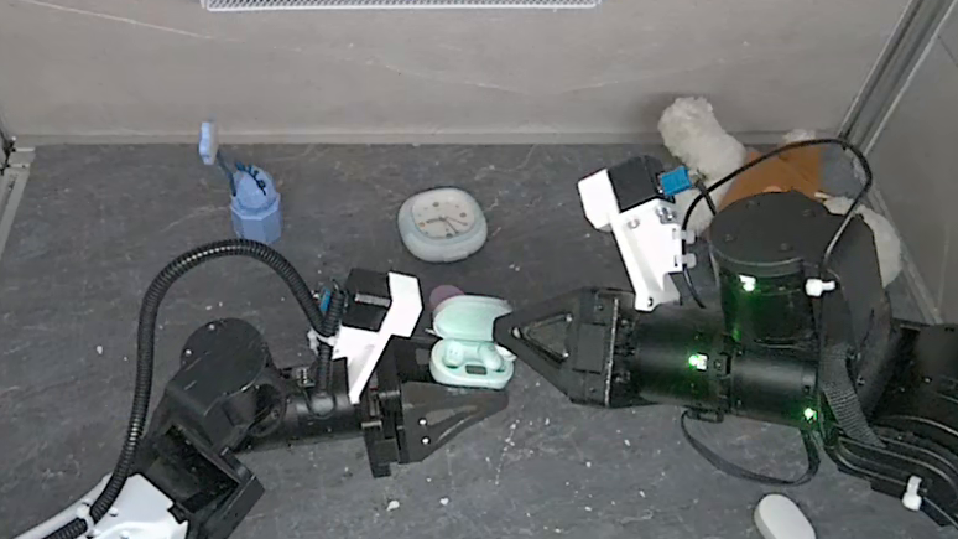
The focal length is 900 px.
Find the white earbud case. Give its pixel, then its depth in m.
(792, 534), 0.852 m
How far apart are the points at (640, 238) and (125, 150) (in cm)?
85.6
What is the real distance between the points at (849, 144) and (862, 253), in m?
0.969
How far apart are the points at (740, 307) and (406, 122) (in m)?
0.853
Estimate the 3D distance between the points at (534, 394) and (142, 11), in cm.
64.7
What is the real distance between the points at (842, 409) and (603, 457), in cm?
54.1
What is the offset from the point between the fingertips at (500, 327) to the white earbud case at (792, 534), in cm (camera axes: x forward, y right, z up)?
26.0, 30.9, -22.6
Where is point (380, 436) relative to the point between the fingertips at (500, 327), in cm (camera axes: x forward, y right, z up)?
0.9, -7.9, -7.4
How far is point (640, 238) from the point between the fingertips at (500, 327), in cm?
11.1
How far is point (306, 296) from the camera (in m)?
0.565
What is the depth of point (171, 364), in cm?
101.7
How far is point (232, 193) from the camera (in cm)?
106.0
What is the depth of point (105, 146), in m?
1.224
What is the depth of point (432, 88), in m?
1.189
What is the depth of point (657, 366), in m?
0.498
